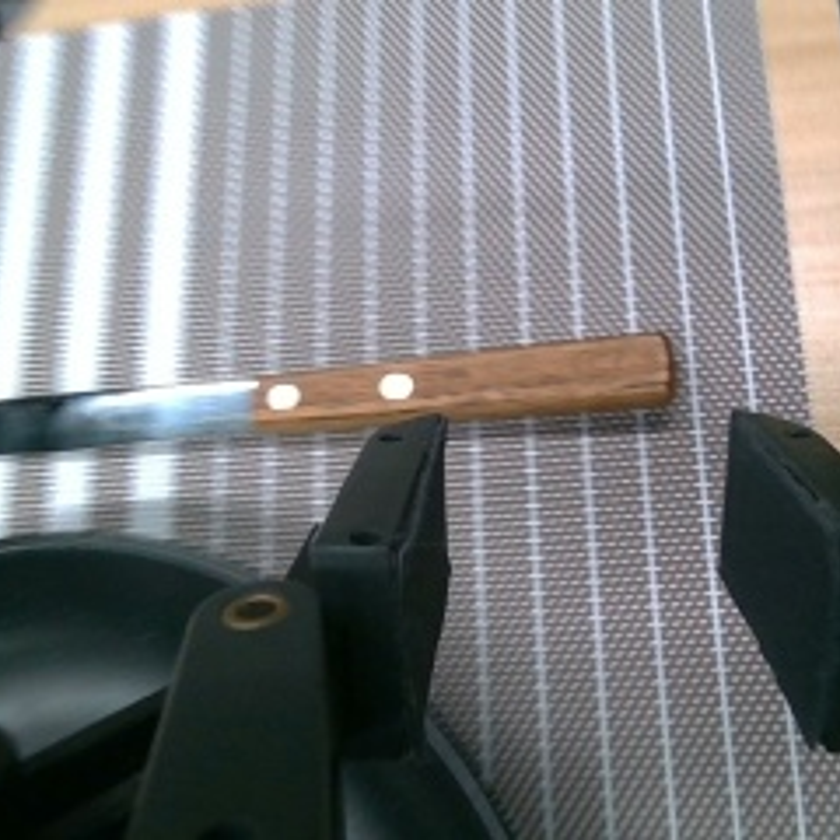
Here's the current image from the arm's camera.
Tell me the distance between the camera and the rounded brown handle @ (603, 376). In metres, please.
0.165 m
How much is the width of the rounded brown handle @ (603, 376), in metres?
0.014 m
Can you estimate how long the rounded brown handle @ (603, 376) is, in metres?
0.095 m
